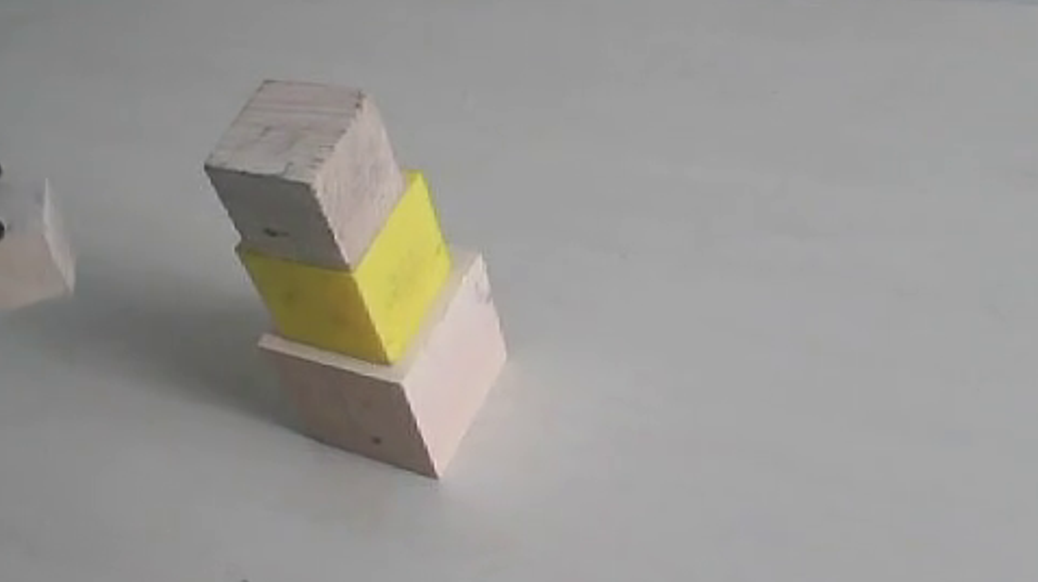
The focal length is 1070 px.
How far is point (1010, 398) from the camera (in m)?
0.483
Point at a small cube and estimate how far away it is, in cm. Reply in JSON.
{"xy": [305, 176], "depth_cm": 38.3}
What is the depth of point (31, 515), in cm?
57.2
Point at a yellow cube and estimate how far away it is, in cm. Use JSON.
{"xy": [363, 313], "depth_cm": 44.2}
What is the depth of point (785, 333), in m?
0.531
